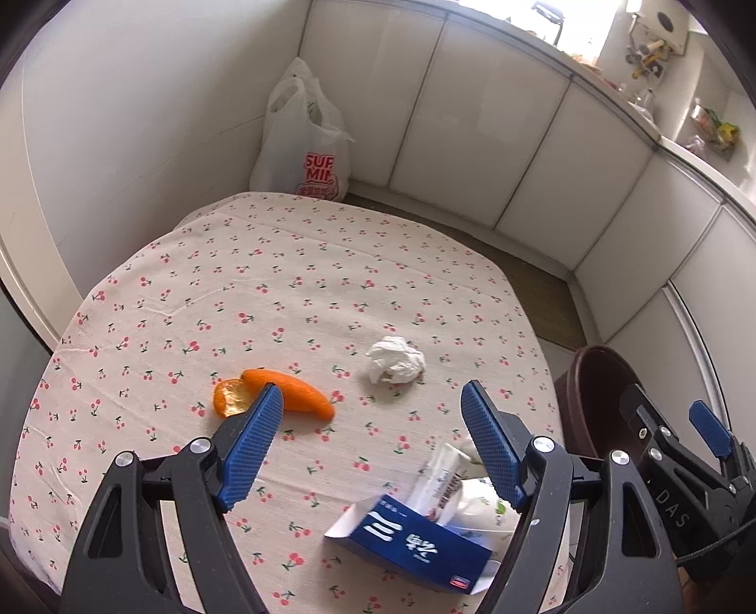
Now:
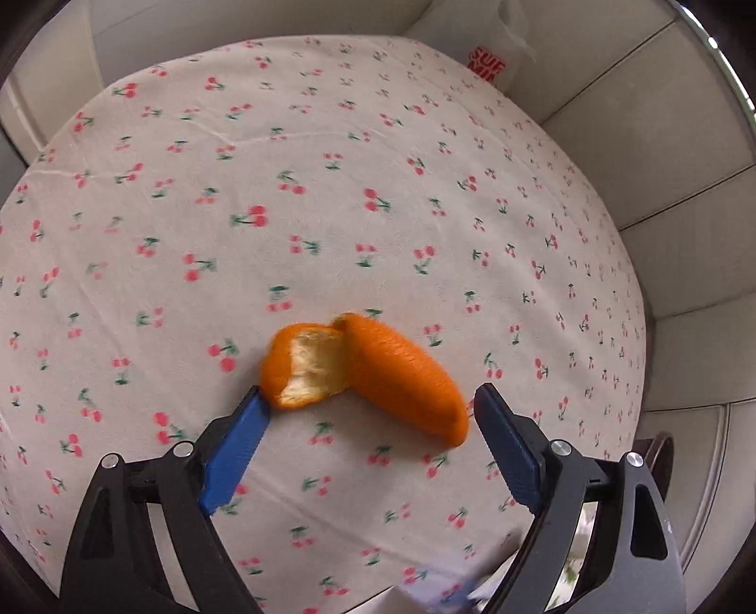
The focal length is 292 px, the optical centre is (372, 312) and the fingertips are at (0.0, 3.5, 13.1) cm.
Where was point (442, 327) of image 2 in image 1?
[299, 363]
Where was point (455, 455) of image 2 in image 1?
[336, 425]
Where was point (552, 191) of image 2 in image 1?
[364, 251]
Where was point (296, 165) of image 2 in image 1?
[203, 315]
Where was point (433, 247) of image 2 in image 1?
[282, 327]
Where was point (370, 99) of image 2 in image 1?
[229, 259]
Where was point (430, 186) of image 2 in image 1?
[273, 296]
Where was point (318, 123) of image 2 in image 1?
[206, 288]
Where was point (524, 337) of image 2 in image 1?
[359, 348]
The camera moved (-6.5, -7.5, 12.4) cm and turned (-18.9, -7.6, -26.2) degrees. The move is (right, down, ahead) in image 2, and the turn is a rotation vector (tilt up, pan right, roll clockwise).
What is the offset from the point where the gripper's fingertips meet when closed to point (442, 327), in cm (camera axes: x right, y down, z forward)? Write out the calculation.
In image 1: (299, 363)
Lens distortion: small
Without the rotation = (299, 363) rotated by (18.9, 7.6, 26.2) degrees = (344, 240)
Parallax in x = 344 - 442 = -98 px
Pixels from centre = 344 - 372 = -28 px
Depth = (focal length * move right - pixels from centre * move ahead) / parallax = (292 * (-6.5) - (-28) * 12.4) / (-98) = (-1898 - (-347.2)) / (-98) = -1550.8 / (-98) = 15.8 cm
Right of the camera = (x - centre x) * depth / focal length = (442 - 372) * 15.8 / 292 = 3.8 cm
Down from the camera = (y - centre y) * depth / focal length = (327 - 312) * 15.8 / 292 = 0.8 cm
Offset = (right, down, depth) - fingertips = (3.8, 0.8, 15.8) - (0.0, 3.5, 13.1) = (3.8, -2.7, 2.7) cm
Would the fingertips close on that exact spot? no
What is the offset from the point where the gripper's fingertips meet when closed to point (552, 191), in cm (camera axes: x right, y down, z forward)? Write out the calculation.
In image 1: (364, 251)
Lens distortion: too large to triangulate
Depth by eye ≈ 22.1 cm
Right of the camera ≈ 17.0 cm
Down from the camera ≈ -11.5 cm
Offset = (right, down, depth) - fingertips = (17.0, -11.5, 22.1) - (0.0, 3.5, 13.1) = (17.0, -15.0, 9.0) cm
Would the fingertips close on that exact spot? no
